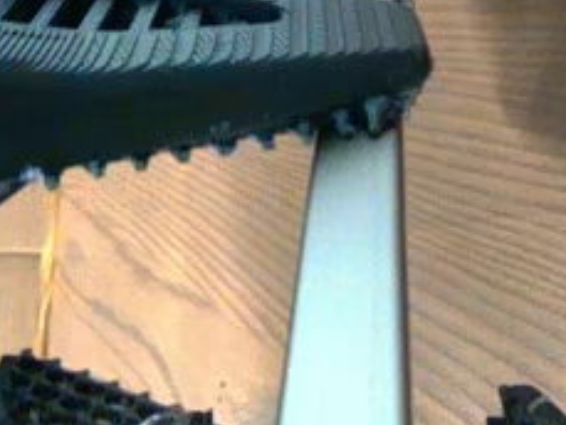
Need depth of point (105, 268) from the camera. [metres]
approximately 0.59 metres
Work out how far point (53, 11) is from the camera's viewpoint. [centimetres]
approximately 8 centimetres
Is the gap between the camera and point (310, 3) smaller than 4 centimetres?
nope
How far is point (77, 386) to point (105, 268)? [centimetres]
approximately 45 centimetres
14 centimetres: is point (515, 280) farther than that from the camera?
yep
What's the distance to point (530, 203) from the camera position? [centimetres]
approximately 20 centimetres
